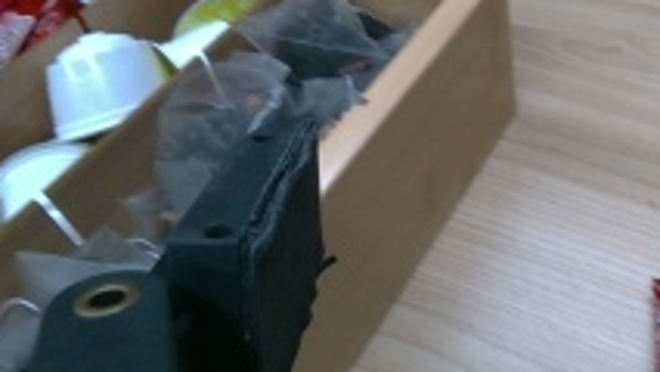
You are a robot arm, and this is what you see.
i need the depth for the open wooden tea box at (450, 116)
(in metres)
0.235 metres
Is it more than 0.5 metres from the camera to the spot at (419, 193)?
No
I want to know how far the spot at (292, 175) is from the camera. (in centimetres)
8.7 centimetres
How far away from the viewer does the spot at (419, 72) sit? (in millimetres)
208 millimetres
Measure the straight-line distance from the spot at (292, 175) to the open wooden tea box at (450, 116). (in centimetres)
15.6 centimetres
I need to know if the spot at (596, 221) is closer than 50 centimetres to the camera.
Yes
